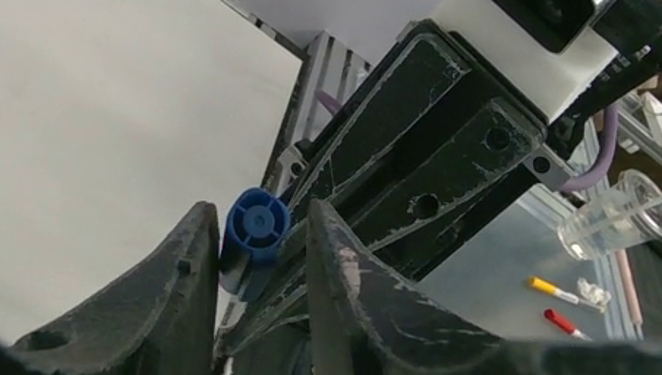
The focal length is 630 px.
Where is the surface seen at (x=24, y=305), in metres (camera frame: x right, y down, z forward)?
(-0.199, 0.077, 0.399)

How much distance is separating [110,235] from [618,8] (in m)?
0.378

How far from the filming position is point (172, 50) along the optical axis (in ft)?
1.984

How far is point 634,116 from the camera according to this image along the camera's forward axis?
139.2 centimetres

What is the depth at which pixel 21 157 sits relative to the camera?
44.5cm

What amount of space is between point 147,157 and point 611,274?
0.717m

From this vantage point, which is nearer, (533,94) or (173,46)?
(533,94)

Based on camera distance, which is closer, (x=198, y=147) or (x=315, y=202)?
(x=315, y=202)

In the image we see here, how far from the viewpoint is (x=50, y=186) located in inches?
17.74

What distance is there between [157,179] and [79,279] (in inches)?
4.50

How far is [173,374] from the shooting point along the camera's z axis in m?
0.075

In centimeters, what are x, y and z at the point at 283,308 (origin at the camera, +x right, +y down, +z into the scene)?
(-1.6, 3.9, 21.0)

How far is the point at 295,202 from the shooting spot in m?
0.232

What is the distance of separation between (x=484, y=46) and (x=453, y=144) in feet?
0.134

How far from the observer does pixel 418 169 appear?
0.724ft

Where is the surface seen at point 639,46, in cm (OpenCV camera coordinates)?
(9.9, -4.6, 21.0)

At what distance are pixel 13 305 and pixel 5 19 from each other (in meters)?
0.244

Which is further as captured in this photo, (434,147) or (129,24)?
(129,24)

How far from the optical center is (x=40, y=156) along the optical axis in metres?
0.455

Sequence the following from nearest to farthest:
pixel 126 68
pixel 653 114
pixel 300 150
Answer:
1. pixel 300 150
2. pixel 126 68
3. pixel 653 114

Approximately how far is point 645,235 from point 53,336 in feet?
3.019

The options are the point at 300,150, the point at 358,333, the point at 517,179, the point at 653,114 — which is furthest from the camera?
the point at 653,114

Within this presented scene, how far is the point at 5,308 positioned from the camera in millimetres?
390
